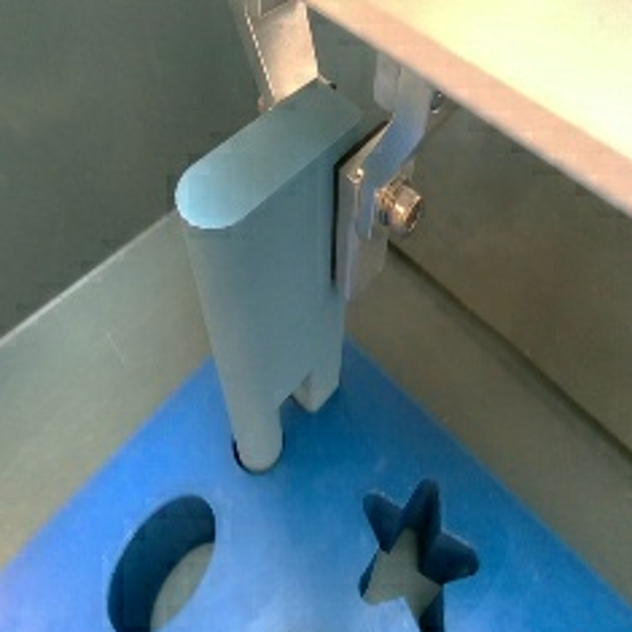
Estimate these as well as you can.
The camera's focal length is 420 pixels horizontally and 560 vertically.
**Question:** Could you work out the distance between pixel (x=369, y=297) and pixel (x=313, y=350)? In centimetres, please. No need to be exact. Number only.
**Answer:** 13

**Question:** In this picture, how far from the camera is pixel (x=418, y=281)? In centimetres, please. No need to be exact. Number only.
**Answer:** 29

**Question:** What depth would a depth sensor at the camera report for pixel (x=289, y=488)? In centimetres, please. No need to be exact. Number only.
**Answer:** 17

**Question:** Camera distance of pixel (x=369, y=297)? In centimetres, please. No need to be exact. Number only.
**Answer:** 28

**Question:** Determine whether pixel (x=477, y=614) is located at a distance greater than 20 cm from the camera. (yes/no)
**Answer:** No.

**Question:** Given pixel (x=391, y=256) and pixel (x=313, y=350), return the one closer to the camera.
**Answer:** pixel (x=313, y=350)

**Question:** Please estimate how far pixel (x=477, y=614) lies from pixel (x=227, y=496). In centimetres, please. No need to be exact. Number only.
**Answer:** 10

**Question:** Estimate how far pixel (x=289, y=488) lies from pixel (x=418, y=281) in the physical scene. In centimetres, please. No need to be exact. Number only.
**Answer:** 16

